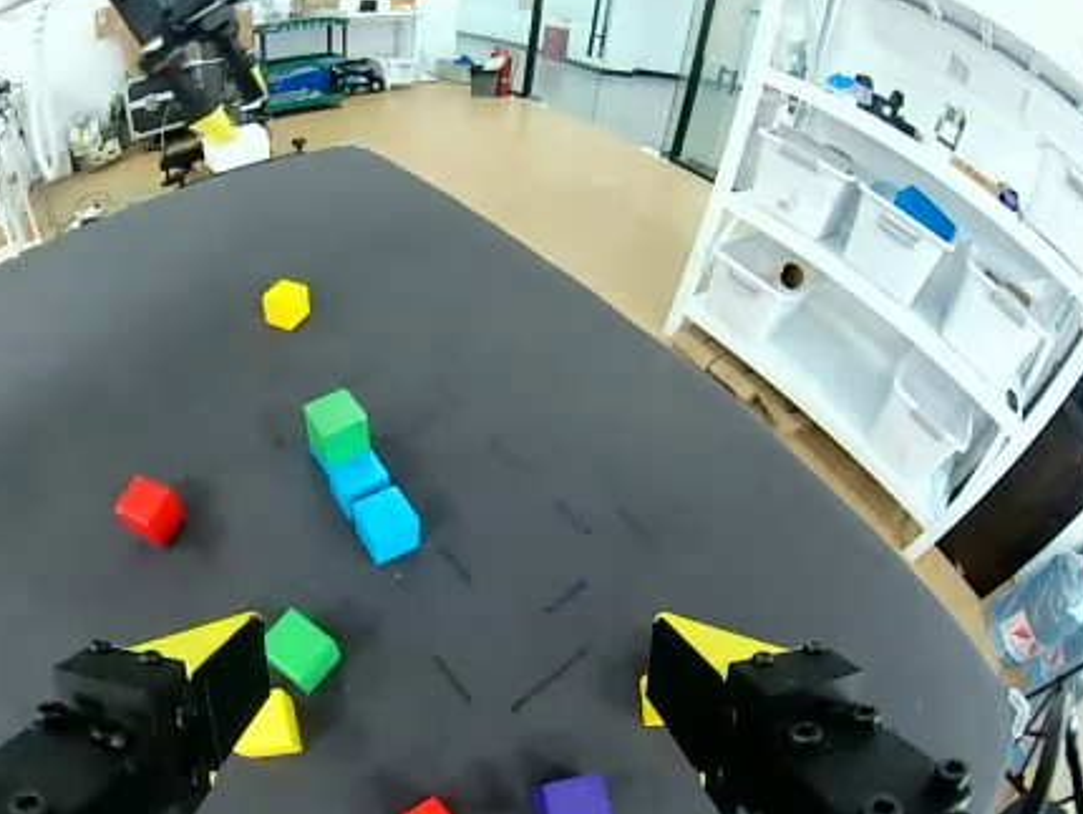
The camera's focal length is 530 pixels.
is the blue cube at (386, 517) over 0.02m wide
(1) No
(2) Yes
=> 2
Which sits in front relative to the camera, the green cube at (300, 648) or the yellow cube at (285, 303)?
(1) the yellow cube
(2) the green cube
=> 2
Checking: how far is the blue cube at (386, 517) from my camera right now?
(1) 0.30m
(2) 0.18m
=> 1
I'm wondering how far the blue cube at (386, 517) is from the yellow cube at (285, 303).
(1) 0.24m
(2) 0.77m
(3) 0.13m
(4) 0.43m
=> 1
Estimate the camera's range to the purple cube at (570, 807).
(1) 0.20m
(2) 0.94m
(3) 0.44m
=> 1
